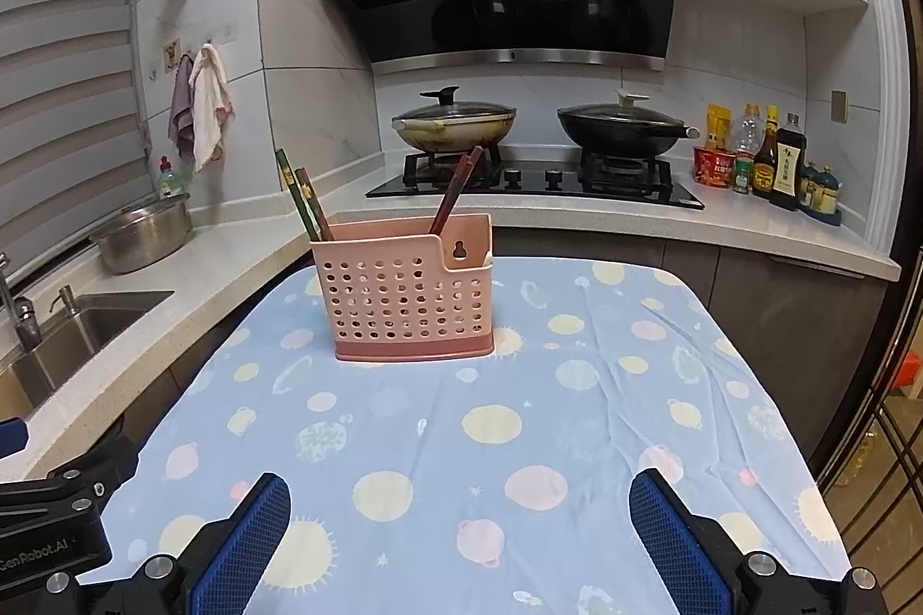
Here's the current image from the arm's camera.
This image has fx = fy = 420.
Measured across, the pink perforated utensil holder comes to 18 cm.
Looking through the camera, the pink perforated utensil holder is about 42 cm away.
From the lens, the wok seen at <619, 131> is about 79 cm away.
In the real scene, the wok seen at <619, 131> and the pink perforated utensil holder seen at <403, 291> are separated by 70 cm, point to point.
